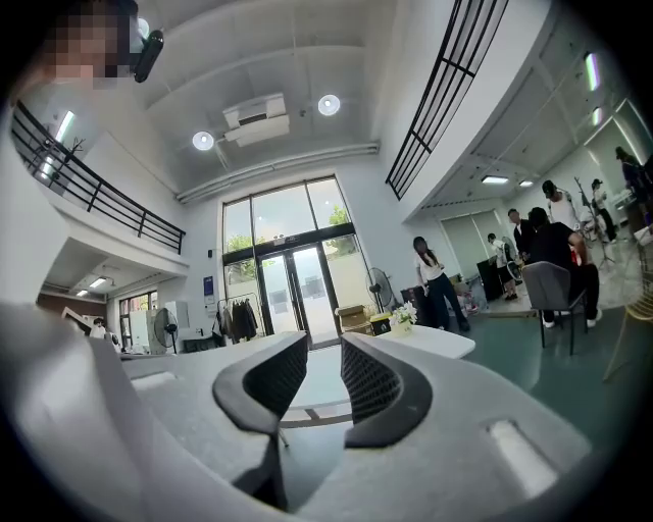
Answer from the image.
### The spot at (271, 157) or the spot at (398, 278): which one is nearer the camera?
the spot at (398, 278)

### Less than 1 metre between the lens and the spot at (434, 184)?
no

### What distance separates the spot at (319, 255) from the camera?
approx. 3.72 metres

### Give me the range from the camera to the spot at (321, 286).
approx. 3.53 metres

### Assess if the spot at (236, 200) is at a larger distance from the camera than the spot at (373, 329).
yes

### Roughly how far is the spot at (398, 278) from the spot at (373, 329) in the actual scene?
approx. 1.37 metres

